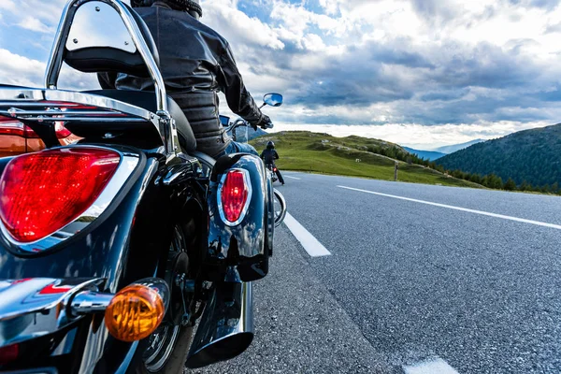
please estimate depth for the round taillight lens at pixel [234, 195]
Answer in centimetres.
Estimated at 100.0 cm.

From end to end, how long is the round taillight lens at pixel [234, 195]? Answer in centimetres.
It's 14.8 cm long.

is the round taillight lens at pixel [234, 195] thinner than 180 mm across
yes

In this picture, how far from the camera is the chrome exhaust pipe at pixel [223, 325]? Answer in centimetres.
Depth: 89.1 cm.

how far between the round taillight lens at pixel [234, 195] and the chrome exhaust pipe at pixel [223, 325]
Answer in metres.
I get 0.346 m.

